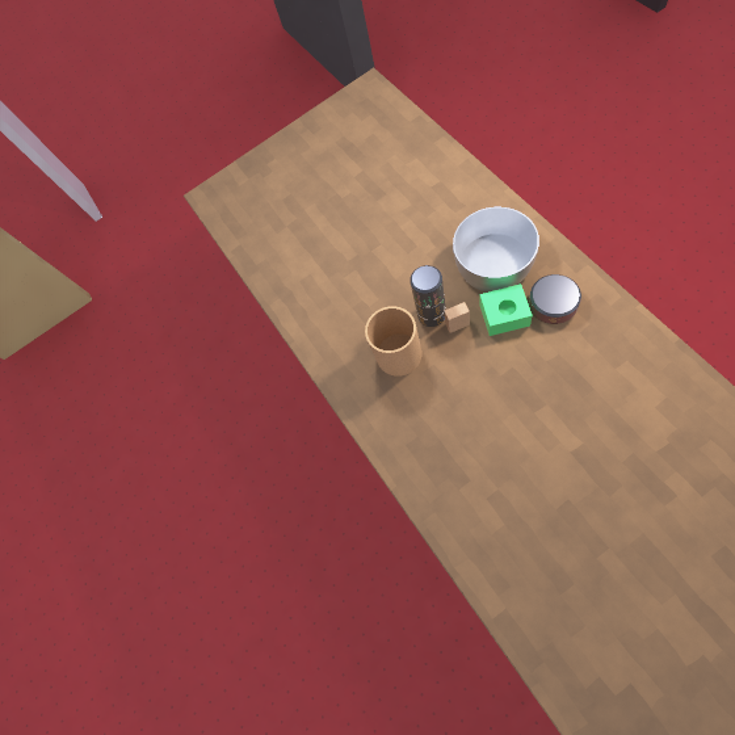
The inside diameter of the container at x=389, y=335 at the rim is 7.7 centimeters.
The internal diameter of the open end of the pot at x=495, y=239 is 14.4 centimeters.
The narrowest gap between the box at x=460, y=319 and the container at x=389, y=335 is 5.8 centimeters.
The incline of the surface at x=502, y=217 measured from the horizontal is 86 degrees.
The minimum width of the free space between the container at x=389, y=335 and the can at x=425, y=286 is 3.0 centimeters.
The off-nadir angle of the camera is 24 degrees.
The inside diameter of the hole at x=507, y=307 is 3.0 centimeters.
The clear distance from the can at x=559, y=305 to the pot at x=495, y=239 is 2.2 centimeters.
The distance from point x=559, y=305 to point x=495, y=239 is 19.6 centimeters.
